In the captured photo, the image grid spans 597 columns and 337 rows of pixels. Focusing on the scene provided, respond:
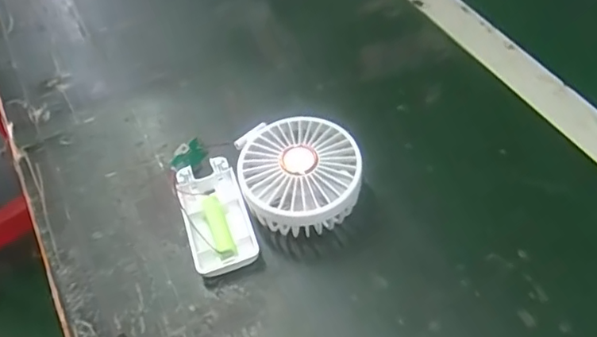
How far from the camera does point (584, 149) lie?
17.06 inches

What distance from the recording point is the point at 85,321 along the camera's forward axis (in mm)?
375

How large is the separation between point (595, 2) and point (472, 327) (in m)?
1.35

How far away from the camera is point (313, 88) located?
0.49m

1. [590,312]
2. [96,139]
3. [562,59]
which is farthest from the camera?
[562,59]

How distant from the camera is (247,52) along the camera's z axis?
1.735ft

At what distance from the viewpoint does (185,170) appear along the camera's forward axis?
0.43m

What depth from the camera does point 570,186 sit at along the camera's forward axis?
41.5cm

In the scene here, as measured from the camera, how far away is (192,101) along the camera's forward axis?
492mm

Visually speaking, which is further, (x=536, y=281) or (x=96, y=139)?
(x=96, y=139)

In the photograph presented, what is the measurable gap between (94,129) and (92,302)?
6.38 inches

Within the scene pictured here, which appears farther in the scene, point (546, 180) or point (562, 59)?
point (562, 59)

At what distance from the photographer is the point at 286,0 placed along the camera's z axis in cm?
57.2

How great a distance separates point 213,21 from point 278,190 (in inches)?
10.17

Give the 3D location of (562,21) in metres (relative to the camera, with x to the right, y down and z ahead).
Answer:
(0.692, -0.384, 1.442)

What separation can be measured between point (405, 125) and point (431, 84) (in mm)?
56

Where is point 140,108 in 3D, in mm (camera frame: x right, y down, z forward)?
(-140, -53, 491)

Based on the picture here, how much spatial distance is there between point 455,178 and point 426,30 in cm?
17.4

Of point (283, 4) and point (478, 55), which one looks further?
point (283, 4)

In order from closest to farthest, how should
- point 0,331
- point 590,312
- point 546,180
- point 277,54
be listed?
1. point 590,312
2. point 546,180
3. point 277,54
4. point 0,331

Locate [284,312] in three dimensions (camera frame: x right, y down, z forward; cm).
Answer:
(-0.9, 9.6, 36.8)

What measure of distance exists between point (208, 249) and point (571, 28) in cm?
139.2

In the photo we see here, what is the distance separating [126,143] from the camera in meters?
0.47
